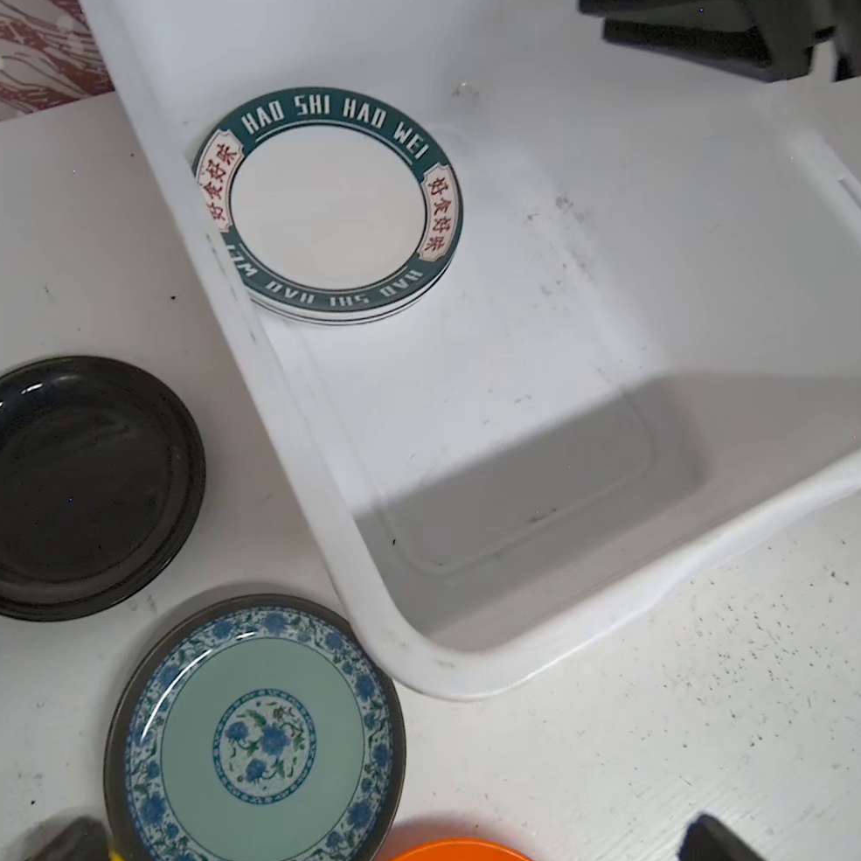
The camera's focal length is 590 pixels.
Question: In this photo, with respect to the small black plate seen at (x=59, y=503), does the teal-blue floral plate seen at (x=258, y=736) appear left or right?
Answer: Right.

Question: To reach the small black plate seen at (x=59, y=503) in this image, which way should the teal-rimmed white plate seen at (x=328, y=183) go vertically?
Answer: Down.

Question: Does pushing the gripper 52 cm ahead make its fingertips overshoot the small black plate seen at (x=59, y=503)?
Answer: Yes.

